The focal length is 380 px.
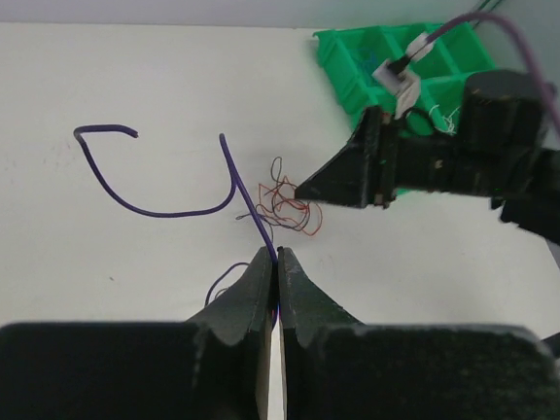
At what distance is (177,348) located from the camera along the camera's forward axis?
32 millimetres

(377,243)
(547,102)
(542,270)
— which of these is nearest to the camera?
(547,102)

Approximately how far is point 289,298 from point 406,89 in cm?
35.1

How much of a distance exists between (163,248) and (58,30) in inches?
15.46

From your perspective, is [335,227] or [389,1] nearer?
[335,227]

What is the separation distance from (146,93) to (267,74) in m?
0.220

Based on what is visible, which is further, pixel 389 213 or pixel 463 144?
pixel 389 213

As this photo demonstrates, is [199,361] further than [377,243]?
No

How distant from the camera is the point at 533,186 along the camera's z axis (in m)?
0.323

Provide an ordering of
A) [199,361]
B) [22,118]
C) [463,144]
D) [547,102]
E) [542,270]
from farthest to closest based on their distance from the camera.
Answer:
[542,270]
[22,118]
[463,144]
[547,102]
[199,361]

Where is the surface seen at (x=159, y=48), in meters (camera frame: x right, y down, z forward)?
(-0.204, -0.275, 0.644)

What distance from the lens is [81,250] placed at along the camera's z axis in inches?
19.44

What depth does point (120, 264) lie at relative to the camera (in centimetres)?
50.2

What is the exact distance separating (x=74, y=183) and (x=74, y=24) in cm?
28.1

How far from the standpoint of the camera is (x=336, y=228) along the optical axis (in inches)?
24.69

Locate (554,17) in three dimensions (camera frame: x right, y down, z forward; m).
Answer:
(0.536, -0.375, 0.738)

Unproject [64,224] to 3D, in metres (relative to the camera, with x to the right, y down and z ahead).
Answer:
(-0.284, 0.019, 0.498)

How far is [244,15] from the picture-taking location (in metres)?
0.696

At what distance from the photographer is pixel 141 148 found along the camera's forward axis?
1.871 feet

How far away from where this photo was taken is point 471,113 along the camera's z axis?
317 millimetres

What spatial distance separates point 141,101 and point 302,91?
28.6 centimetres

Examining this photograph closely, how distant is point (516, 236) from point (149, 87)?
0.737m

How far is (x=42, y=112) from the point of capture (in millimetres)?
543
